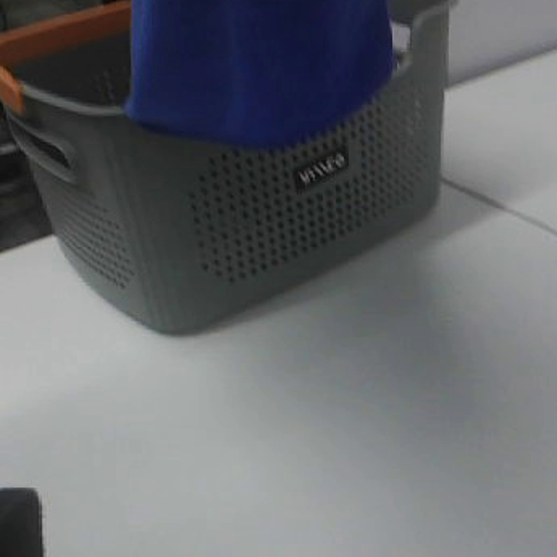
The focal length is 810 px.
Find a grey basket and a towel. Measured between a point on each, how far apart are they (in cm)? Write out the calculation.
Grey basket: pixel (280, 202), depth ≈ 62.8 cm
Towel: pixel (254, 49), depth ≈ 44.8 cm
Gap in the image plane ≈ 5.5 cm
Depth gap = 62.8 − 44.8 = 18.0 cm
Total distance = √(gap in the image plane² + depth gap²) = √(5.5² + 18.0²) = 18.8 cm
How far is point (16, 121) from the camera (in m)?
0.616
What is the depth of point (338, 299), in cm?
66.9
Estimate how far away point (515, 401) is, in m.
0.552
